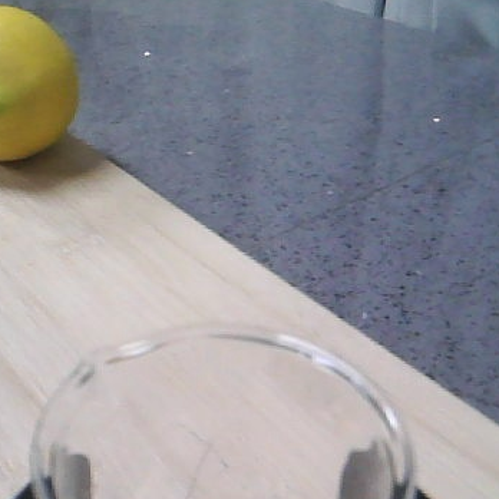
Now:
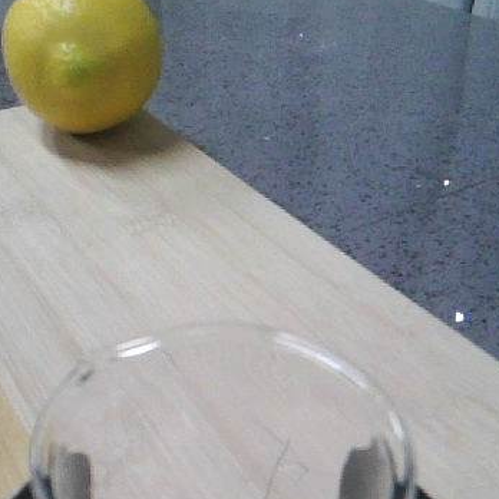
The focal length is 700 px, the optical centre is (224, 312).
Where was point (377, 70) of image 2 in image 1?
[294, 80]
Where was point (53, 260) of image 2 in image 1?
out of view
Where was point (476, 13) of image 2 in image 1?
[387, 17]
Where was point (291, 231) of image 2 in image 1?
[209, 245]
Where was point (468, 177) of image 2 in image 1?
[375, 181]
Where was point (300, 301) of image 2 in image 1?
[217, 312]
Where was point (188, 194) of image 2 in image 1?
[113, 214]
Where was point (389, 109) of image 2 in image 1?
[304, 118]
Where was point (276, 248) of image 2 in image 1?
[195, 262]
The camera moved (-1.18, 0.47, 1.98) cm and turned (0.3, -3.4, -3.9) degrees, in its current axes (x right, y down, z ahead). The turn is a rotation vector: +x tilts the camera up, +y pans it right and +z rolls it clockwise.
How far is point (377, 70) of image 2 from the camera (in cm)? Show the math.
In image 1: (294, 80)
Lens distortion: small
Without the rotation = (294, 80) rotated by (-0.3, 3.4, 3.9) degrees = (352, 89)
Shift in x = 352 - 377 = -25 px
Pixels from centre = 352 - 224 = 128 px
Depth = (focal length × move right - pixels from centre × move ahead) / shift = (700 × (-1.18) - 128 × 1.98) / (-25) = (-826 - 253.44) / (-25) = -1079.44 / (-25) = 43.2 cm
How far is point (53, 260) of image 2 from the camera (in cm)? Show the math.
In image 1: out of view, so can't triangulate
Depth by eye ≈ 23.8 cm
